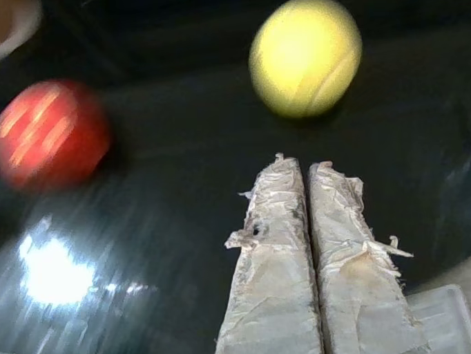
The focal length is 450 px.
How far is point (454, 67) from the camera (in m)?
0.328
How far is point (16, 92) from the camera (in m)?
0.344
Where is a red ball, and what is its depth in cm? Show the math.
Position in the image: (48, 133)
Opposite edges: (31, 85), (65, 187)
Size in pixels = √((65 - 31)² + (187 - 85)²) = 108 px
True size ≈ 7.2 cm
Depth = focal length · true size / size in pixels = 450 · 7.2 / 108 = 30.0 cm
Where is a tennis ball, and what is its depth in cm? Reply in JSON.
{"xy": [304, 55], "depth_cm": 27.2}
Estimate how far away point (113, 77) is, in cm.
34.3
